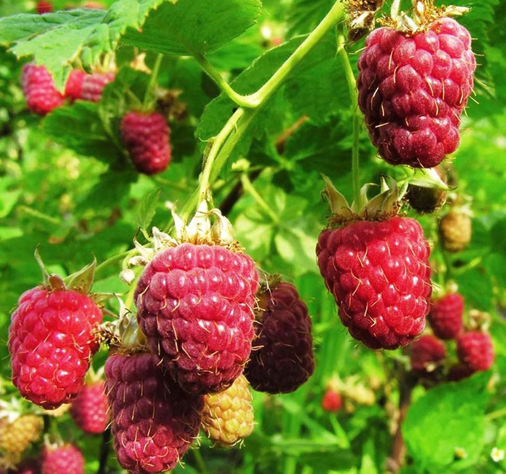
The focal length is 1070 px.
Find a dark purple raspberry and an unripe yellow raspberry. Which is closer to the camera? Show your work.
Dark purple raspberry: pixel (416, 91), depth ≈ 16.0 cm
Unripe yellow raspberry: pixel (229, 414), depth ≈ 18.7 cm
Depths: 16.0 < 18.7
Closer: dark purple raspberry
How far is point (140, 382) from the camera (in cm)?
17.6
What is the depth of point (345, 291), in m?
0.18
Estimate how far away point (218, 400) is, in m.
0.18
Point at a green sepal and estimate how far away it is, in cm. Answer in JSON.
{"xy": [82, 279], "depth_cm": 19.5}
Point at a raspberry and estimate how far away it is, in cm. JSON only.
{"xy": [199, 313], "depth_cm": 16.4}
